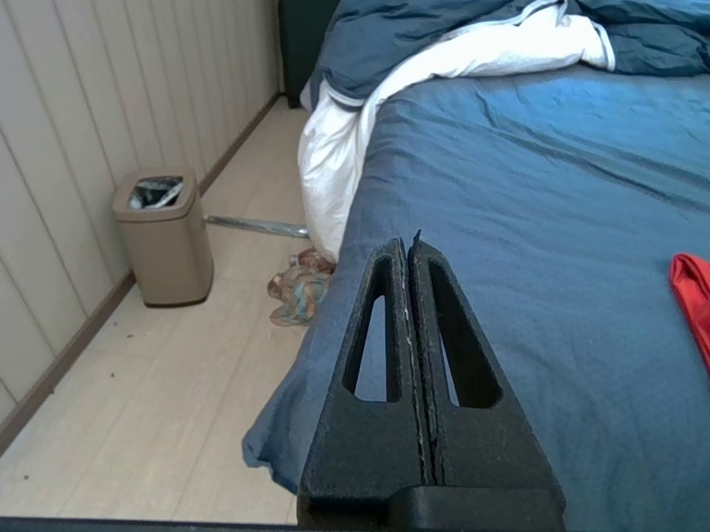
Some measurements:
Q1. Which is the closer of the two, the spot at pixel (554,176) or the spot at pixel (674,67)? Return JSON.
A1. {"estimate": "spot at pixel (554,176)"}

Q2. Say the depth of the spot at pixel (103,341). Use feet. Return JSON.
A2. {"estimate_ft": 4.2}

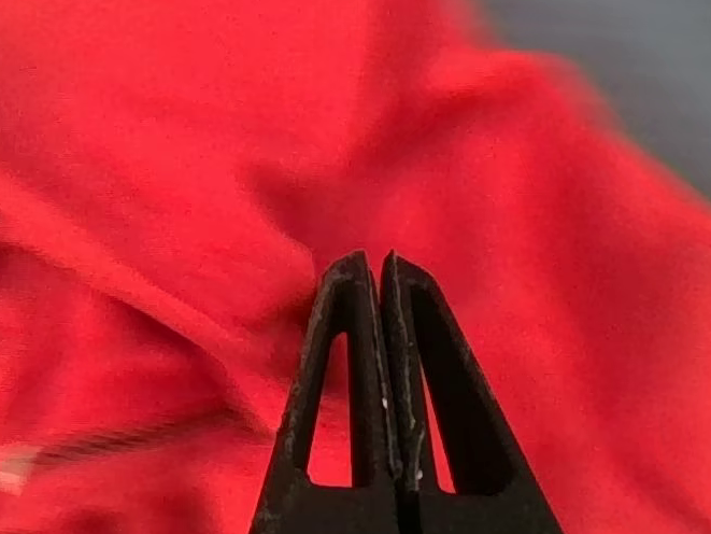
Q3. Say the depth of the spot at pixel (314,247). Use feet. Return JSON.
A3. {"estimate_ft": 0.5}

